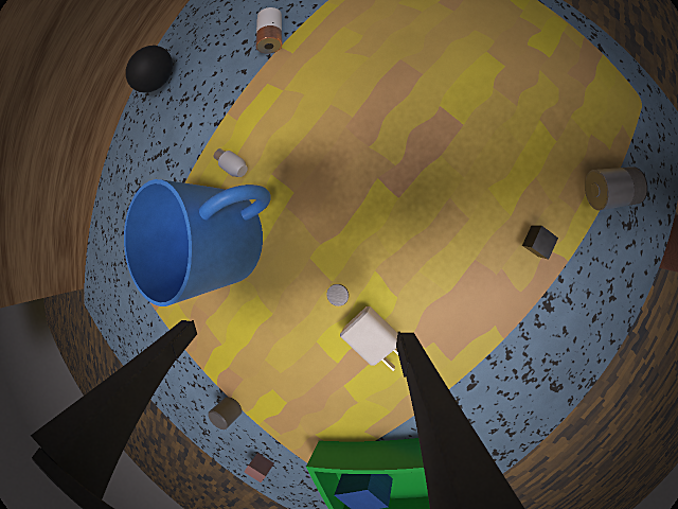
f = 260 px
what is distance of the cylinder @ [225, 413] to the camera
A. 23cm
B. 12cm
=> A
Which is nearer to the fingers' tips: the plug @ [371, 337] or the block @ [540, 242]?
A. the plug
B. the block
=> A
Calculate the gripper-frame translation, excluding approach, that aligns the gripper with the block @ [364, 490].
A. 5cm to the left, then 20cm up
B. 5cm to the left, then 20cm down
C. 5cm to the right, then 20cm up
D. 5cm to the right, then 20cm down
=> D
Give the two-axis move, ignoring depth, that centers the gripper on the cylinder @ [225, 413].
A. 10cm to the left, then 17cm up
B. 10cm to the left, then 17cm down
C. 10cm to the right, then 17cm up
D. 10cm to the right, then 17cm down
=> B
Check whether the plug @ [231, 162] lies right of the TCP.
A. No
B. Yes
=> A
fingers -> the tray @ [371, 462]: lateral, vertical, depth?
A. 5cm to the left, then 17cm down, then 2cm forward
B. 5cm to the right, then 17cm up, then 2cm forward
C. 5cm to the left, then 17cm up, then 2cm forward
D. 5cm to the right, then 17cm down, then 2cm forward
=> D
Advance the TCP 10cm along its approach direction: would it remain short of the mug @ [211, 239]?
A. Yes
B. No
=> B
